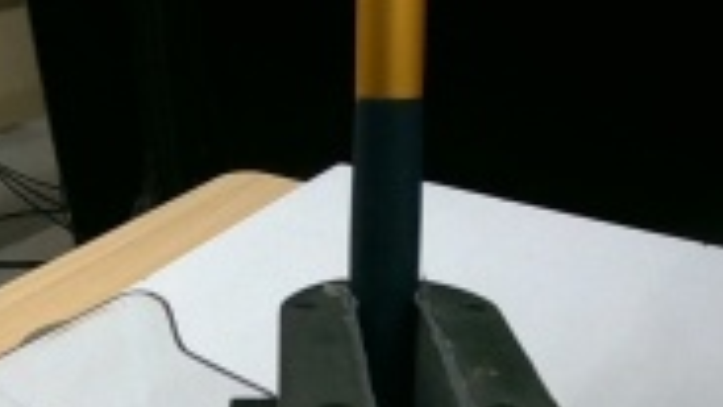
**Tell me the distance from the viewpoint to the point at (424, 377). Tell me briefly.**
The depth of the point at (424, 377) is 9.2 cm.

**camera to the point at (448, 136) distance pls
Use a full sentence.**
The camera sees the point at (448, 136) at a depth of 113.8 cm.

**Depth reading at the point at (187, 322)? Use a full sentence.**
The picture puts the point at (187, 322) at a depth of 42.6 cm.

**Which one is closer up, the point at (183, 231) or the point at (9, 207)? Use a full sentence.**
In this photo, of the point at (183, 231) and the point at (9, 207), the one closer to the camera is the point at (183, 231).

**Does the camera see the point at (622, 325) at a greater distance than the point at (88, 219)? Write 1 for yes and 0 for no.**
0

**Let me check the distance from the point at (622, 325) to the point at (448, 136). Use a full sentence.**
The distance from the point at (622, 325) to the point at (448, 136) is 73.0 cm.

